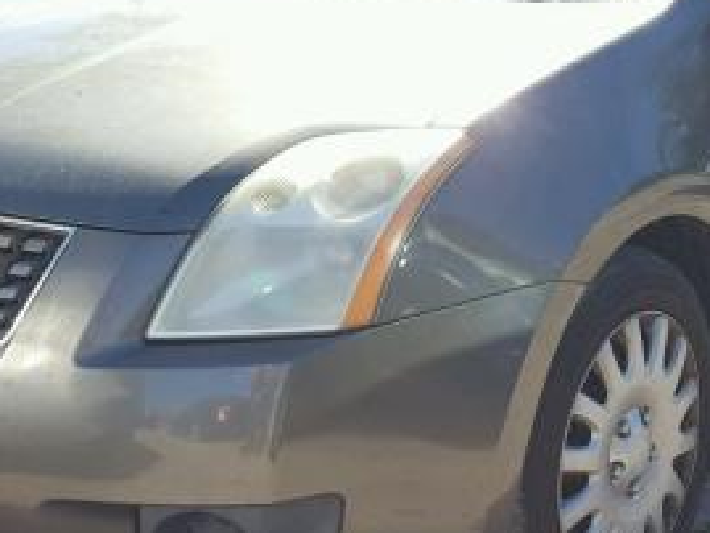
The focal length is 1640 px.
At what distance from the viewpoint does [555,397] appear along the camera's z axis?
2822 millimetres

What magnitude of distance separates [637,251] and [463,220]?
0.55m

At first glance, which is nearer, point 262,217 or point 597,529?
point 262,217

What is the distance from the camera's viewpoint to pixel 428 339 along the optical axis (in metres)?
2.58

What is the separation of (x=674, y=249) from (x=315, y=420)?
3.50 feet

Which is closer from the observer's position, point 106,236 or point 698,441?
point 106,236

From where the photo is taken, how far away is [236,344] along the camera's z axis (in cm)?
250

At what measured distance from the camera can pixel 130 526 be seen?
2560 millimetres

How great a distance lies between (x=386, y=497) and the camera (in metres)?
2.60

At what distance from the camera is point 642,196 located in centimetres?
293

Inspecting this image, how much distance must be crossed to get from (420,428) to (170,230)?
1.64 ft

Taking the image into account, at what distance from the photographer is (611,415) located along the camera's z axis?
300 cm

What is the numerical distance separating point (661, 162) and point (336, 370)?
84 centimetres

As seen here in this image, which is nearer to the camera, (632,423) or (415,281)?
(415,281)

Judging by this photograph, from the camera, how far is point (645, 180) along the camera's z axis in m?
2.94

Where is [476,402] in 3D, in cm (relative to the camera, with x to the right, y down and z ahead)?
(20, 22, 264)

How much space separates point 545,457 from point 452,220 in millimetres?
484

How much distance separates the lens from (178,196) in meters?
2.57

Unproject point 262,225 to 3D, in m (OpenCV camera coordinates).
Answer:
(-0.14, -0.06, 2.57)

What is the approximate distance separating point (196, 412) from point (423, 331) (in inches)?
14.8

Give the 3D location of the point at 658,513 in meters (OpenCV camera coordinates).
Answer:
(0.59, 0.48, 3.20)
